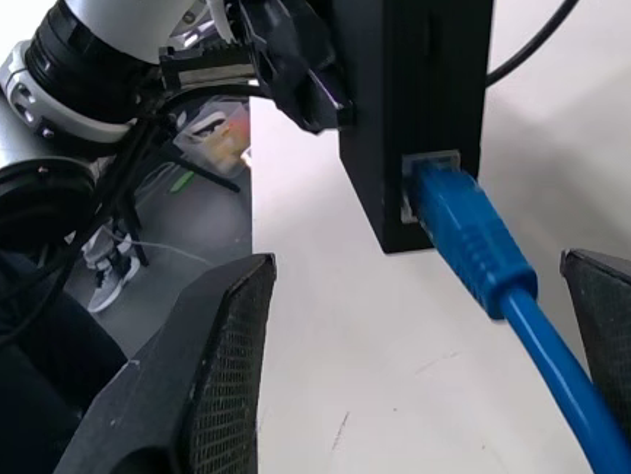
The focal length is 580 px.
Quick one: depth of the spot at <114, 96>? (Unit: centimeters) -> The spot at <114, 96> sits about 27.2 centimeters away.
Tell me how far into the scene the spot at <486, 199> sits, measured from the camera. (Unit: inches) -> It's 4.0 inches away.
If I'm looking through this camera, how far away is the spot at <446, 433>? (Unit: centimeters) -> Estimated at 20.4 centimeters.
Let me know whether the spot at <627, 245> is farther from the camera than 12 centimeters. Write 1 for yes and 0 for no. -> 1
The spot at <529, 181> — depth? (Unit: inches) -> It's roughly 10.4 inches from the lens.
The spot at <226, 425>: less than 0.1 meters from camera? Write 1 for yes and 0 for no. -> 1
